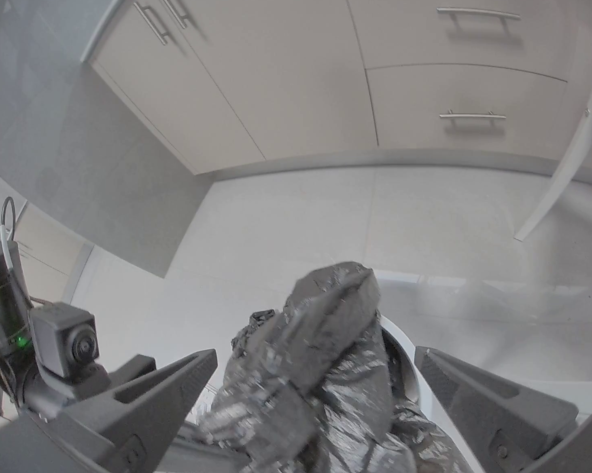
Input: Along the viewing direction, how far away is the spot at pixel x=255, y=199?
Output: Relative to the camera, the spot at pixel x=255, y=199 sits at a depth of 31.7 inches.
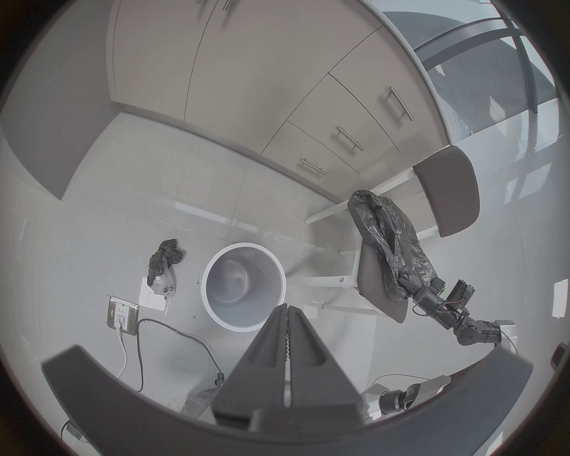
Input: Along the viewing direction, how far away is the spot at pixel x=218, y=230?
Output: Relative to the camera, the spot at pixel x=218, y=230 sits at a depth of 23.7 inches.
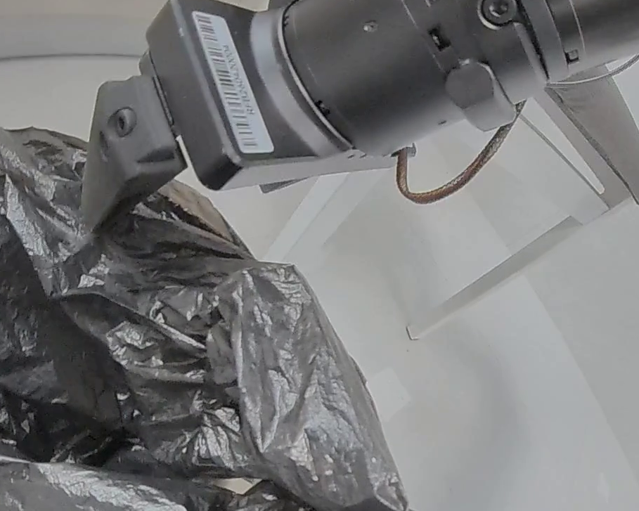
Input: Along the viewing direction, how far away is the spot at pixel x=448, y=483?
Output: Relative to the camera, the spot at pixel x=448, y=483 sits at a depth of 19.3 inches.
